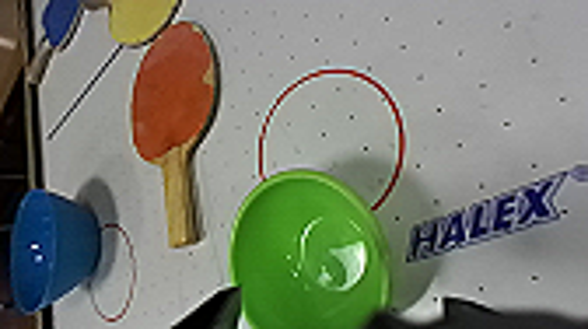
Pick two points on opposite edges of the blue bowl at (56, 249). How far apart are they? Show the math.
True size ≈ 12.3 cm
Endpoints: (56, 197), (56, 299)
Size in the image = 299 - 197 = 102 px
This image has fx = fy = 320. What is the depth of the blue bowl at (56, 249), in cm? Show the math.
Depth = focal length * true size / size in the image = 320 * 12.3 / 102 = 38.6 cm
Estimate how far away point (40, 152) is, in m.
0.65
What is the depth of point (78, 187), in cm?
51.3
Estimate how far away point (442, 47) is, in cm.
19.7
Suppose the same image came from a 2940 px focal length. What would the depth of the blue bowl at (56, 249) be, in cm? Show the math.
Depth = focal length * true size / size in the image = 2940 * 12.3 / 102 = 354.5 cm
